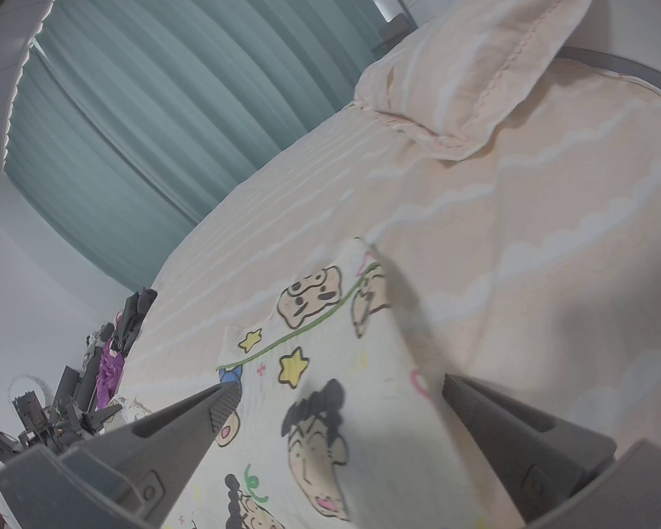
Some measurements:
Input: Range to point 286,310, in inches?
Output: 5.8
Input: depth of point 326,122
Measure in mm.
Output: 757
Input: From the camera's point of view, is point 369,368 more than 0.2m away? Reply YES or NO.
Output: NO
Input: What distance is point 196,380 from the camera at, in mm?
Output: 187
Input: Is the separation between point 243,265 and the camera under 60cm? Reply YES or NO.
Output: YES
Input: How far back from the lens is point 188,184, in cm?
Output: 131.5
